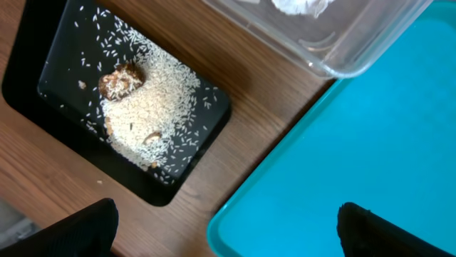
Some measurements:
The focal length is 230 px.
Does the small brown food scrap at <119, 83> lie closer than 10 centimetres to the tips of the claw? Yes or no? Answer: no
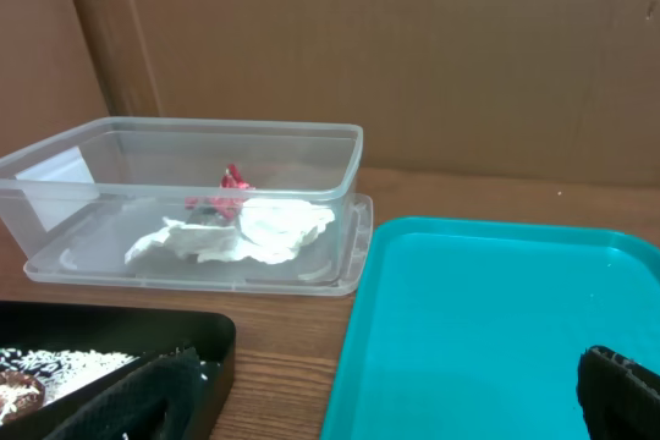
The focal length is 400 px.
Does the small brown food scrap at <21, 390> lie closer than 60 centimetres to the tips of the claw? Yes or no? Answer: yes
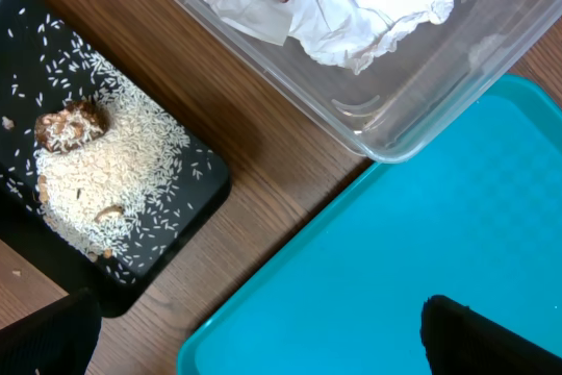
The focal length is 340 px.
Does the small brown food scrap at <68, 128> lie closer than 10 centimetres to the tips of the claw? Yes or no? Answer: no
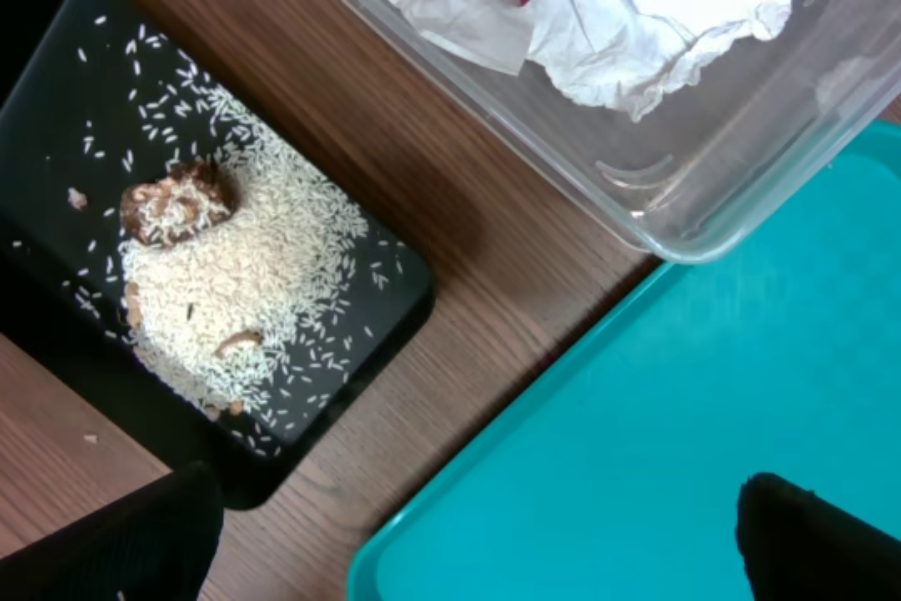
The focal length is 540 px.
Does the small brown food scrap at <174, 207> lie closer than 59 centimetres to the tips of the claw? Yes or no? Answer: yes
